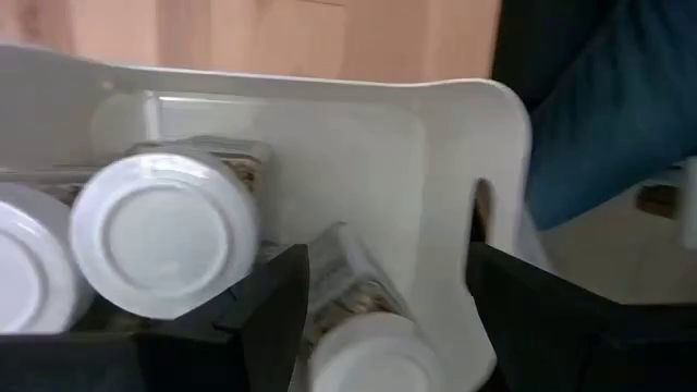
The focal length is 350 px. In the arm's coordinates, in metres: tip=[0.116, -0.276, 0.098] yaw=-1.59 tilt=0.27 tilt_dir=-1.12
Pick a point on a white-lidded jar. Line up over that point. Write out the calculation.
White-lidded jar: at (365, 343)
Spot straight below the gripper: (327, 194)
Offset right in the picture ≈ -0.011 m, ignoring height (the point only appears right of the landing spot because of the viewpoint)
Offset up in the picture ≈ -0.016 m
Picture right, in the arm's axes = (cos(yaw), sin(yaw)) = (cos(-1.59), sin(-1.59)) = (-0.019, -1.000)
Picture up, in the arm's axes = (-sin(yaw), cos(yaw)) = (1.000, -0.019)
Move = offset right × picture right + offset up × picture up = -0.011 × (-0.019, -1.000) + (-0.016) × (1.000, -0.019) = (-0.016, 0.011) m
New position = tip + move = (0.116, -0.276) + (-0.016, 0.011) = (0.100, -0.265) m
Distance to move = √((-0.016)² + 0.011²) = 0.019 m
Lined up already (within 0.02 m)? 0.019 < 0.02, so yes
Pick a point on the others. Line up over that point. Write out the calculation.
Others: at (163, 235)
Spot straight below the gripper: (327, 194)
Offset right in the picture ≈ -0.060 m
Offset up in the picture ≈ 0.015 m, ignoring height (the point only appears below the landing spot because of the viewpoint)
Picture right, in the arm's axes = (cos(yaw), sin(yaw)) = (cos(-1.59), sin(-1.59)) = (-0.019, -1.000)
Picture up, in the arm's axes = (-sin(yaw), cos(yaw)) = (1.000, -0.019)
Move = offset right × picture right + offset up × picture up = -0.060 × (-0.019, -1.000) + 0.015 × (1.000, -0.019) = (0.016, 0.060) m
New position = tip + move = (0.116, -0.276) + (0.016, 0.060) = (0.132, -0.216) m
Distance to move = √(0.016² + 0.060²) = 0.062 m
Lined up already (within 0.02 m)? 0.062 ≥ 0.02, so no
